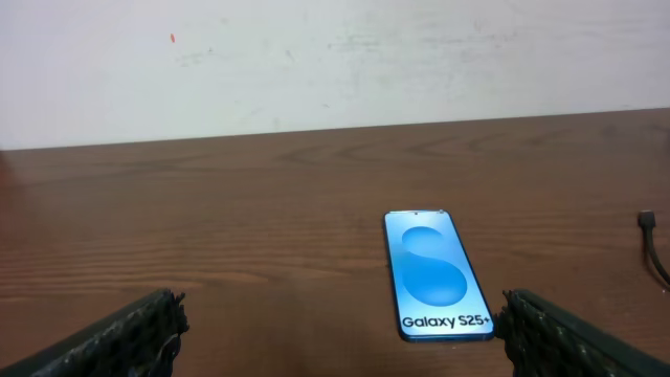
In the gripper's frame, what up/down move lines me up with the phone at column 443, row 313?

Down by 5.4 inches

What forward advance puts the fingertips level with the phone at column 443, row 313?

5.1 inches

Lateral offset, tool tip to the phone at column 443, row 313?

Right by 3.4 inches

